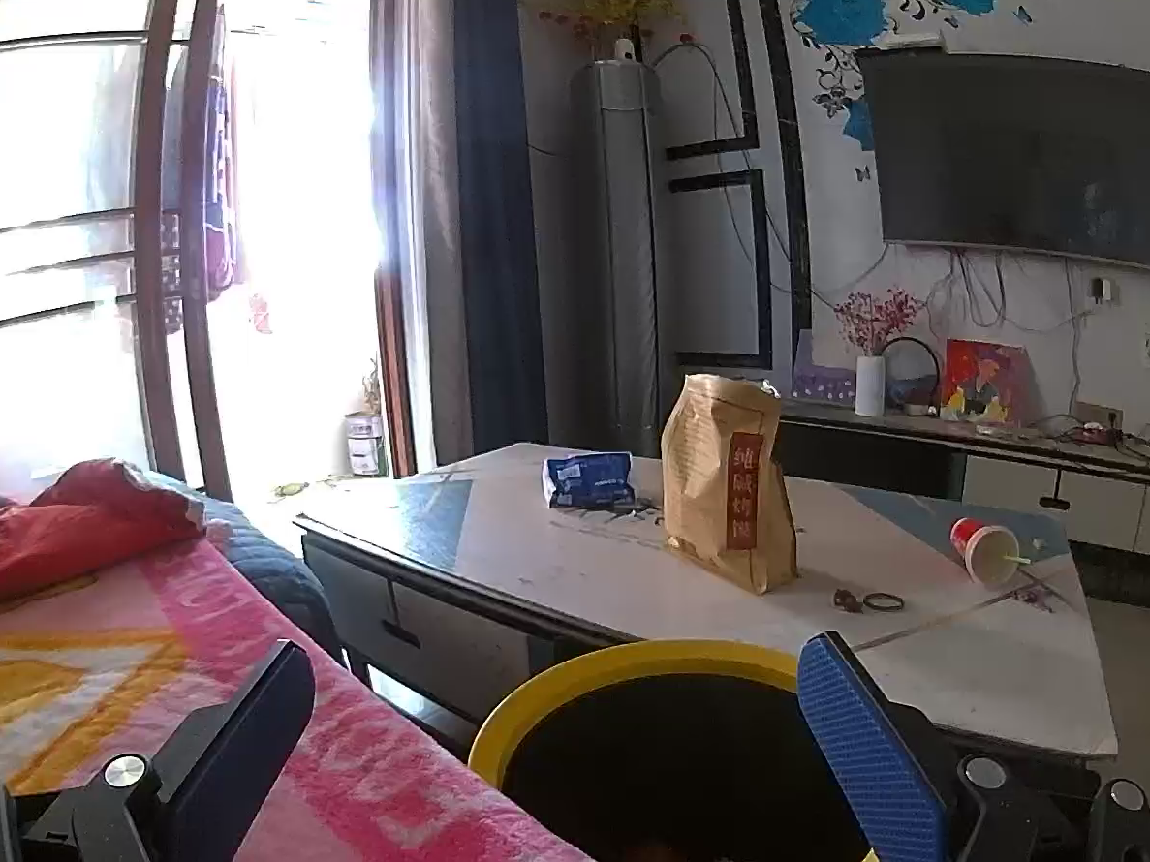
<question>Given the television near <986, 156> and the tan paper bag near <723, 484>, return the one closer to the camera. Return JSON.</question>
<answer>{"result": "tan paper bag"}</answer>
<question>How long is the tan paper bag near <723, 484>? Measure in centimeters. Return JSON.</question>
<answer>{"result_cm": 24.9}</answer>
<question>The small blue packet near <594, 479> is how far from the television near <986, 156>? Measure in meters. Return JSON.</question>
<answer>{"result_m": 1.798}</answer>
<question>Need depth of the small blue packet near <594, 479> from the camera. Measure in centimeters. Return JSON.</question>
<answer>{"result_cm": 106.7}</answer>
